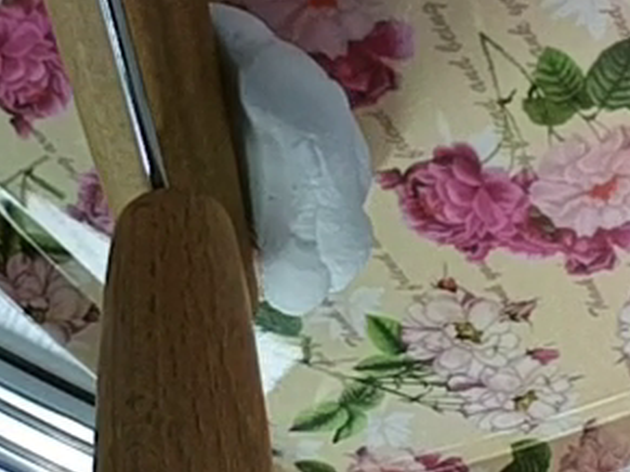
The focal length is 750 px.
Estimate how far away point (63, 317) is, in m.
0.23
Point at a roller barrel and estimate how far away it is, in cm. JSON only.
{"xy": [148, 68], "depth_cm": 12.5}
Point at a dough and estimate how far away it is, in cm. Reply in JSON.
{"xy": [299, 185], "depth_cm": 13.9}
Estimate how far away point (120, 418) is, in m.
0.09
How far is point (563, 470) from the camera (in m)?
0.22
